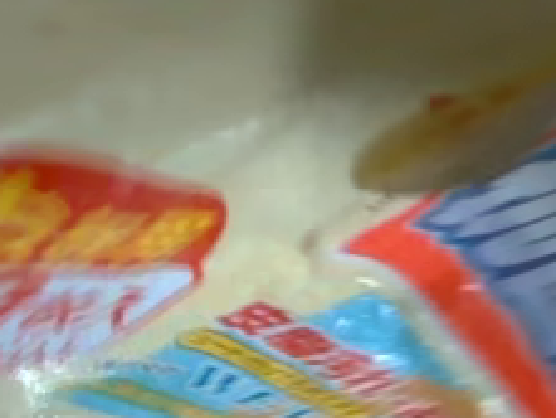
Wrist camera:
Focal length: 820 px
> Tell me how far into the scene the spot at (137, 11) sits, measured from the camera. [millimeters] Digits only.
97
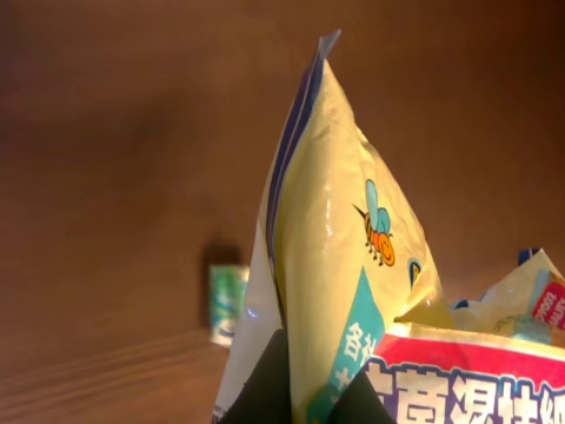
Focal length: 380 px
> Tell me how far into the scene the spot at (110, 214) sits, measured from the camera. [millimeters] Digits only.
387
